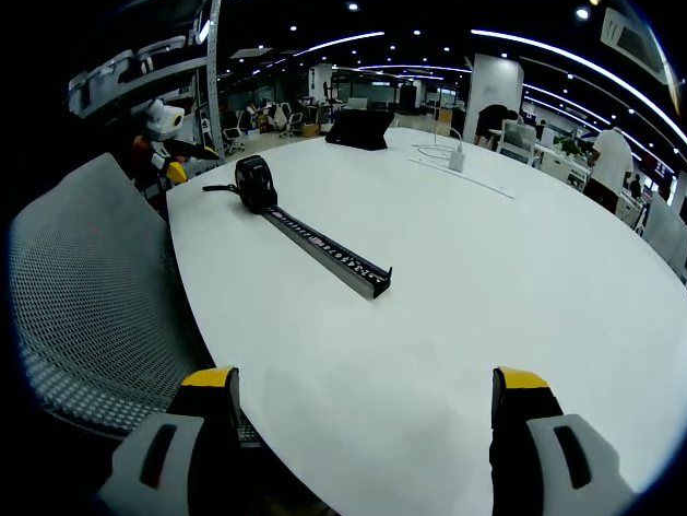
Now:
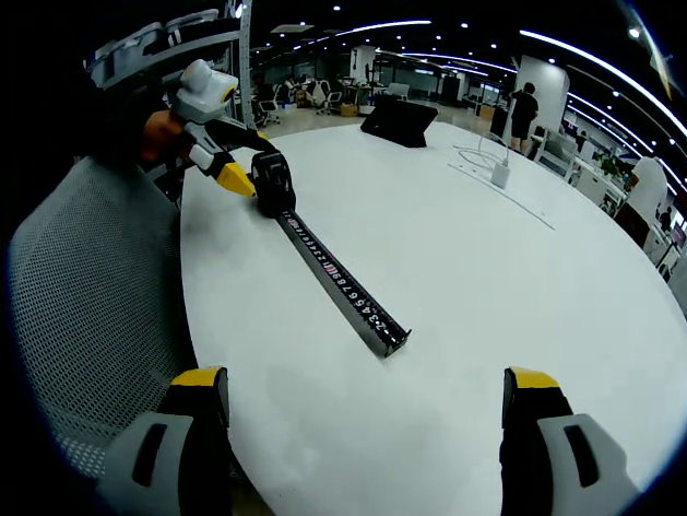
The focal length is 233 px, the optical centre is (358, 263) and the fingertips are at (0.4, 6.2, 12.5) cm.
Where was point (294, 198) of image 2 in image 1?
[275, 195]
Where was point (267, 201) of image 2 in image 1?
[250, 199]
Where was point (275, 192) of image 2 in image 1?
[259, 191]
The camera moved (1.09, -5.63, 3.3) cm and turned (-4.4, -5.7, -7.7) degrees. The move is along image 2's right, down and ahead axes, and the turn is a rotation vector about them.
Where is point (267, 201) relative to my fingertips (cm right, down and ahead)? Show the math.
Same point in image 1: (250, 199)
Lens distortion: too large to triangulate
Estimated depth ≈ 30.1 cm
Right of the camera ≈ -12.9 cm
Down from the camera ≈ -8.6 cm
Offset = (right, down, depth) - fingertips = (-12.9, -8.6, 30.1) - (0.4, 6.2, 12.5) = (-13.3, -14.8, 17.6) cm
Would closing now pinch that exact spot? no
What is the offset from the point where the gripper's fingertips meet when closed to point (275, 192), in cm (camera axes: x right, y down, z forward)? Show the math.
Same point in image 1: (259, 191)
Lens distortion: too large to triangulate
Estimated depth ≈ 29.3 cm
Right of the camera ≈ -11.3 cm
Down from the camera ≈ -9.6 cm
Offset = (right, down, depth) - fingertips = (-11.3, -9.6, 29.3) - (0.4, 6.2, 12.5) = (-11.7, -15.8, 16.8) cm
Would closing now pinch that exact spot? no
